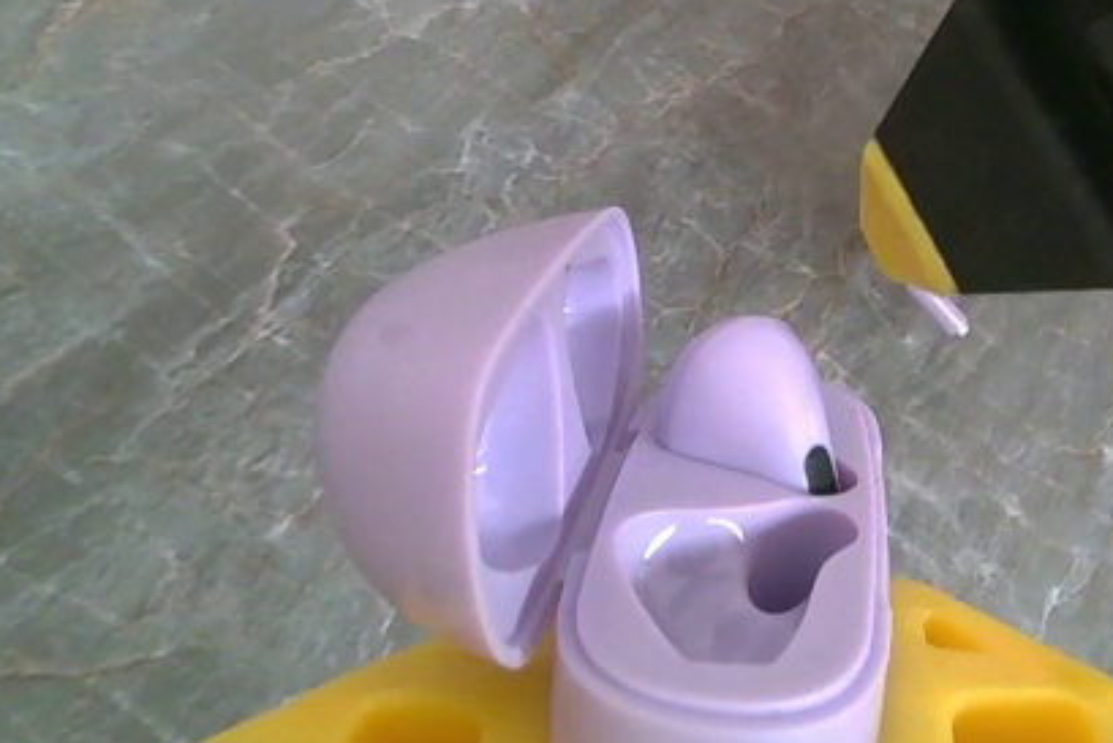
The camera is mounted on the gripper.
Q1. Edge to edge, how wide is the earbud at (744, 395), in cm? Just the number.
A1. 1.3

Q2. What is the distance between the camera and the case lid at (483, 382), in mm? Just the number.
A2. 62

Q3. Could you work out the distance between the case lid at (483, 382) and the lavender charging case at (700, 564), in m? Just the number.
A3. 0.022

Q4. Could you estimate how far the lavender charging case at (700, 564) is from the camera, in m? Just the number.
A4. 0.073

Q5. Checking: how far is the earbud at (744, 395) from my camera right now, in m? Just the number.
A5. 0.081

